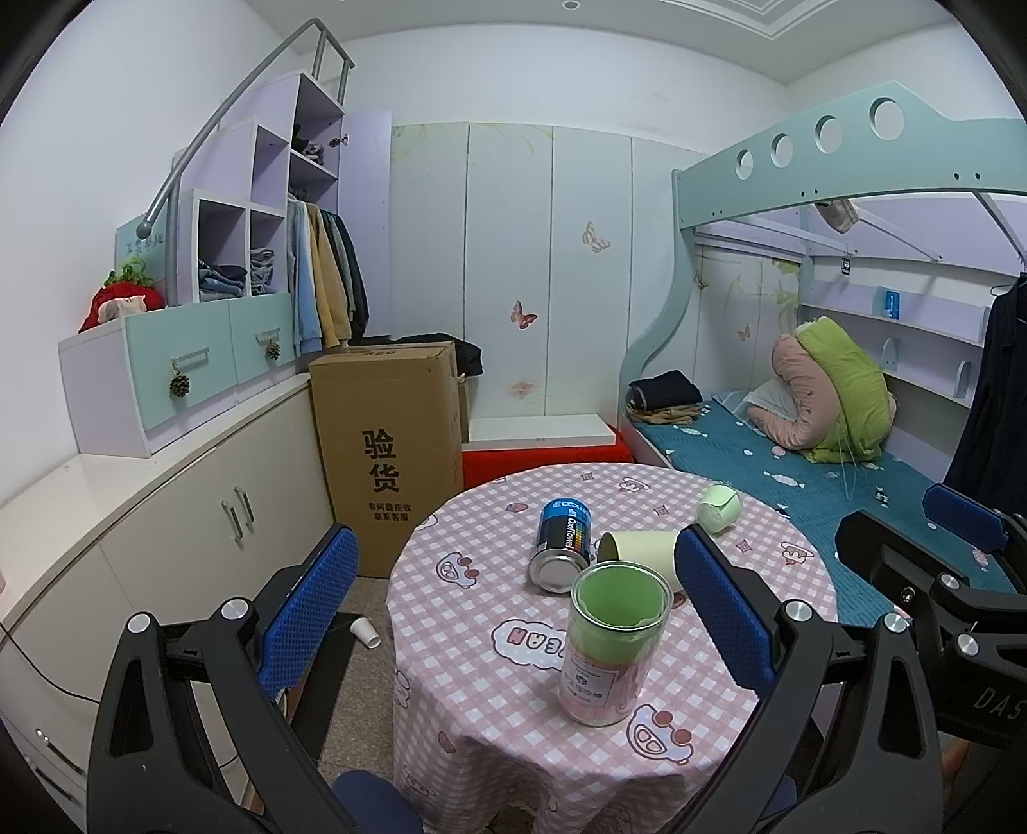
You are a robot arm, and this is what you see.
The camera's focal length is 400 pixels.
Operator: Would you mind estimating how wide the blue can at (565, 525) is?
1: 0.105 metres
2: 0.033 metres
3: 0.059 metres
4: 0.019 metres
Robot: 3
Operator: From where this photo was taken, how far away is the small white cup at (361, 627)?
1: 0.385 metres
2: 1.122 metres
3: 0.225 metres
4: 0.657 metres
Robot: 2
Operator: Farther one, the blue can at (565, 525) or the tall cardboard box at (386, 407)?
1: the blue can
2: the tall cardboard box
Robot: 2
